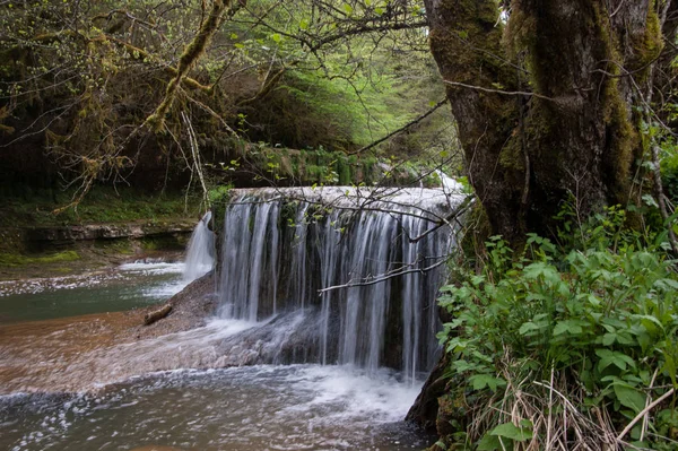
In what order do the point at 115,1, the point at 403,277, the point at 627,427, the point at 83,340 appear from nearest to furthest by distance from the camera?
the point at 627,427 < the point at 403,277 < the point at 83,340 < the point at 115,1

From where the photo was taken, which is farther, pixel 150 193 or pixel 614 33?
pixel 150 193

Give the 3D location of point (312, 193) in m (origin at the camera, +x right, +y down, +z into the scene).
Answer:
(-0.44, -0.52, 7.53)

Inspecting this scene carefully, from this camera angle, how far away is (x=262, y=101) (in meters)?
15.8

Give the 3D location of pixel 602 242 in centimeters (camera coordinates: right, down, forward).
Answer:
(156, 10, 270)

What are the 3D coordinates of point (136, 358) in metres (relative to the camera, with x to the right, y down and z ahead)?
(-2.58, 1.70, 5.81)

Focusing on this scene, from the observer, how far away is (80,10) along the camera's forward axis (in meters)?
8.34

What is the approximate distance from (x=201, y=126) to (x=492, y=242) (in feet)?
37.5

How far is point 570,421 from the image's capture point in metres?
1.94

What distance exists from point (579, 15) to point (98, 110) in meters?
8.20

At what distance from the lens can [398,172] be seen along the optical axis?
4816 millimetres

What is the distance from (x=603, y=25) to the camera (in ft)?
8.50

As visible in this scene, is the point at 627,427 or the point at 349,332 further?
the point at 349,332

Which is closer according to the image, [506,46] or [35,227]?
[506,46]

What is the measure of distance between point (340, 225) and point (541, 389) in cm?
450

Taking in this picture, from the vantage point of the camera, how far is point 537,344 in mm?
2143

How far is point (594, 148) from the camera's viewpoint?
2869 mm

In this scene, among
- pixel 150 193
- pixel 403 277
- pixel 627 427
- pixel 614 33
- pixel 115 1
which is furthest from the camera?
pixel 150 193

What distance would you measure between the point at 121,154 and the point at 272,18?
19.4ft

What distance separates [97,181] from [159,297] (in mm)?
6488

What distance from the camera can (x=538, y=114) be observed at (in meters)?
2.97

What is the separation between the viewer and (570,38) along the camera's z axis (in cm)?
257

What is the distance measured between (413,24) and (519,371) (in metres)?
3.39
